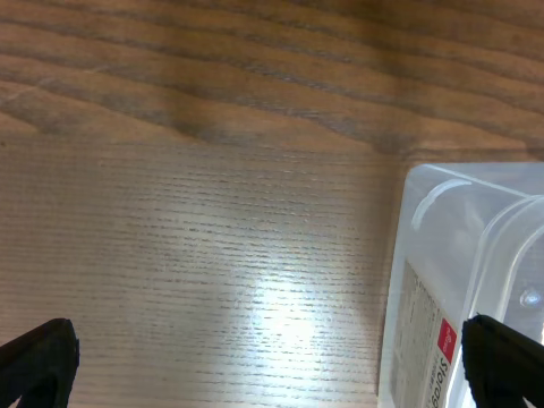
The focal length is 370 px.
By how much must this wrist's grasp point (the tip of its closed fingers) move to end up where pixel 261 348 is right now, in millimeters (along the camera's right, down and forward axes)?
(-8, 51, 121)

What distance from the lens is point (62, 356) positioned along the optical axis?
84mm

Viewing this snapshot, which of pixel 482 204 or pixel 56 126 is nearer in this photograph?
pixel 56 126

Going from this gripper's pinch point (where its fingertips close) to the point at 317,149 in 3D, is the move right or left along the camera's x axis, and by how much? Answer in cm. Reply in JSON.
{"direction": "right", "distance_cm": 2.1}

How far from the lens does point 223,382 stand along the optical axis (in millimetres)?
223

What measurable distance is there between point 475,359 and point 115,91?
0.170m

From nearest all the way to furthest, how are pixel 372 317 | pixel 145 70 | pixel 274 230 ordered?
1. pixel 145 70
2. pixel 274 230
3. pixel 372 317

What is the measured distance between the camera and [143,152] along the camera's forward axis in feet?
0.585

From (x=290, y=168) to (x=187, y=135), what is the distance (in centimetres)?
5.2

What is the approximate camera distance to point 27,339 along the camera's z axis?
77 mm

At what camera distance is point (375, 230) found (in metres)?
0.197

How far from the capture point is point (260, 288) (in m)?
0.204

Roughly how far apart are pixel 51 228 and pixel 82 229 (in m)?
0.015

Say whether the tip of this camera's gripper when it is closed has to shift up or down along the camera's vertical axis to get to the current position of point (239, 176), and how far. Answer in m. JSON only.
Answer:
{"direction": "up", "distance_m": 0.048}

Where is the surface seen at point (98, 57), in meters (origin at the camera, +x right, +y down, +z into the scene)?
(-0.077, -0.065, 0.164)

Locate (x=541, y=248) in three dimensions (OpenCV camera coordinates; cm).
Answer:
(15.5, 2.6, 20.5)

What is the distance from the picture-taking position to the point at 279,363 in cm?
22.0

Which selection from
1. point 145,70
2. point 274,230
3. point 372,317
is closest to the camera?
point 145,70

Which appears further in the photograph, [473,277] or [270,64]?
[473,277]

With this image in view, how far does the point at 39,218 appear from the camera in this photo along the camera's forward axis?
186mm

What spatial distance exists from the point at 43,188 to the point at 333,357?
0.184 m

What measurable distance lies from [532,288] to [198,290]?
0.644 ft

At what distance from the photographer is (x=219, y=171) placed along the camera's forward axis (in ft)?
0.600

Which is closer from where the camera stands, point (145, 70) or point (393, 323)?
point (145, 70)

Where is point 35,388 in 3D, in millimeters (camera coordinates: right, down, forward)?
(-49, 38, 77)

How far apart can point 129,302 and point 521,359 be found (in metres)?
0.186

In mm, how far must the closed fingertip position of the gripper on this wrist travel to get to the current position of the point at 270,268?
105
